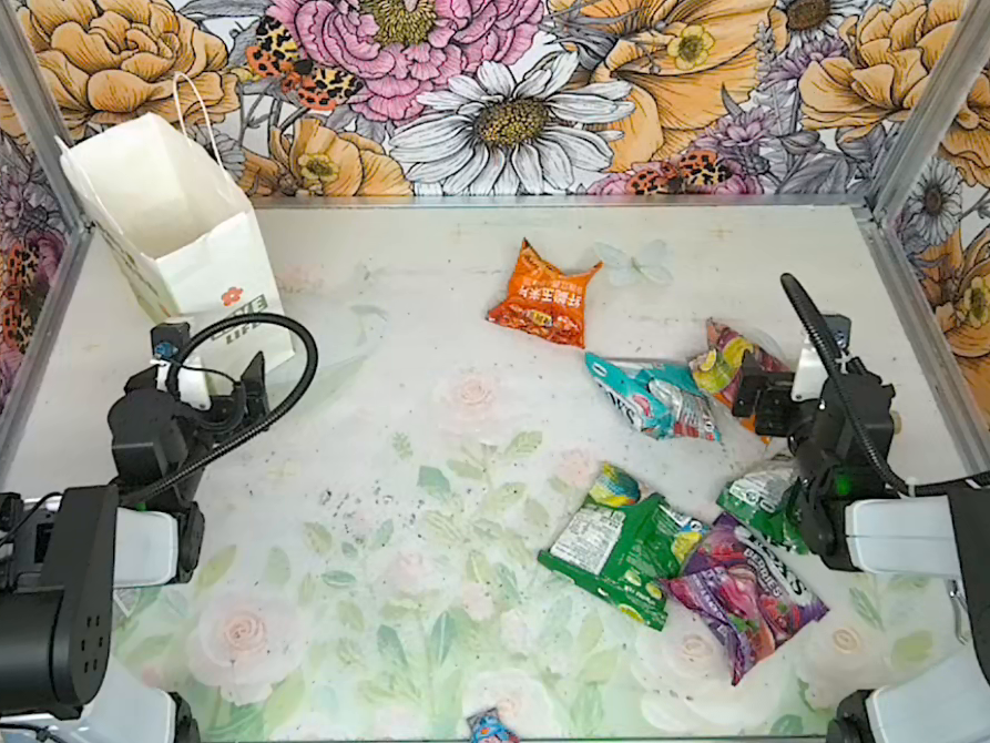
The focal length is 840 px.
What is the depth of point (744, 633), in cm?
79.2
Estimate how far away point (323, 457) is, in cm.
97.2
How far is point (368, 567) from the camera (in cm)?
89.8
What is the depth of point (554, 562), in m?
0.87
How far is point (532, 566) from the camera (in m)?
0.90
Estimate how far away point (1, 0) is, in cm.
100.7
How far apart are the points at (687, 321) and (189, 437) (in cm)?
64.1
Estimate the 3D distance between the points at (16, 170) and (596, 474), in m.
0.83
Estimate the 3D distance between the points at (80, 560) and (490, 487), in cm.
53.8
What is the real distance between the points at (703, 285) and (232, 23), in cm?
70.1
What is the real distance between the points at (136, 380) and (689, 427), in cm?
60.0
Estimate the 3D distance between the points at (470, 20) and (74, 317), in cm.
64.9
